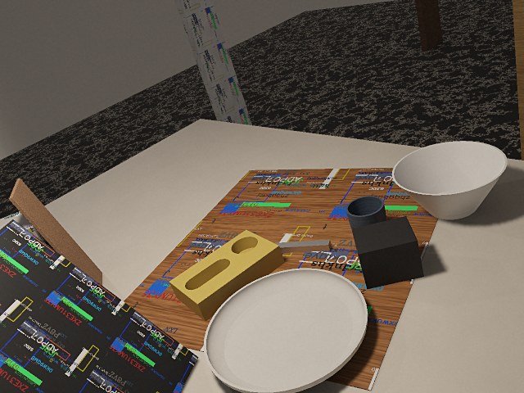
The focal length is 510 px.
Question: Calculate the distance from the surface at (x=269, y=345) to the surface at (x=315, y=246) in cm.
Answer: 16.9

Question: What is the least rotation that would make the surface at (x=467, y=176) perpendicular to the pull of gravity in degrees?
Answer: 58

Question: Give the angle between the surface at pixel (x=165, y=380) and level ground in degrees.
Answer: 53

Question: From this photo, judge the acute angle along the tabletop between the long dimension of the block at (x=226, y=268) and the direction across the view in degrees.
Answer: 38

